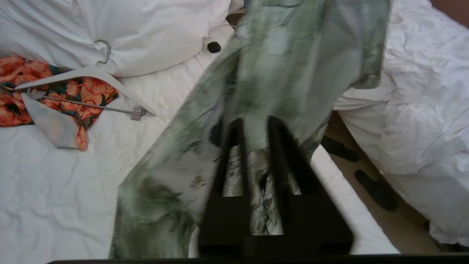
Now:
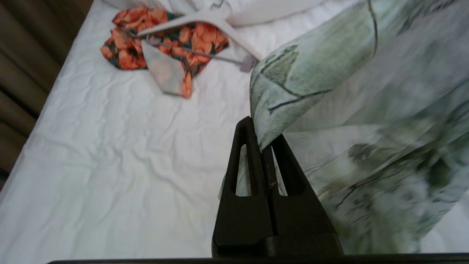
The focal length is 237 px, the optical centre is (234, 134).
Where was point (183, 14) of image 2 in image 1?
[68, 69]
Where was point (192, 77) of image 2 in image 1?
[85, 129]
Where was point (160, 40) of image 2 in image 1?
[45, 93]
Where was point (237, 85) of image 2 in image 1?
[130, 133]
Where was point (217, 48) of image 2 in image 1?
[107, 100]
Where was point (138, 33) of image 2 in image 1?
[16, 87]
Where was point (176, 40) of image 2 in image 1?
[64, 93]
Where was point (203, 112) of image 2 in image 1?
[101, 161]
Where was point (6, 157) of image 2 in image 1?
out of view
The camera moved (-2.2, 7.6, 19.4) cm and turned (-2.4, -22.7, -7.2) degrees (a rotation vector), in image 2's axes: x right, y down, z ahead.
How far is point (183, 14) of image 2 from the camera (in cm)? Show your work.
Match in image 1: (68, 69)
Lens distortion: small
Without the rotation = (68, 69) rotated by (2.4, 22.7, 7.2) degrees = (189, 57)
Parallax in y = 57 - 14 = 43 px
Pixels from centre = 57 - 134 = -77 px
Depth = (focal length × move down - pixels from centre × move ahead) / parallax = (237 × 7.6 - (-77) × 19.4) / 43 = (1801.2 - (-1493.8)) / 43 = 3295 / 43 = 76.6 cm
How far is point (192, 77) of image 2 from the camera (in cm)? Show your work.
Match in image 1: (85, 129)
Lens distortion: small
Without the rotation = (85, 129) rotated by (2.4, 22.7, 7.2) degrees = (196, 110)
Parallax in y = 110 - 77 = 33 px
Pixels from centre = 110 - 134 = -24 px
Depth = (focal length × move down - pixels from centre × move ahead) / parallax = (237 × 7.6 - (-24) × 19.4) / 33 = (1801.2 - (-465.6)) / 33 = 2266.8 / 33 = 68.7 cm
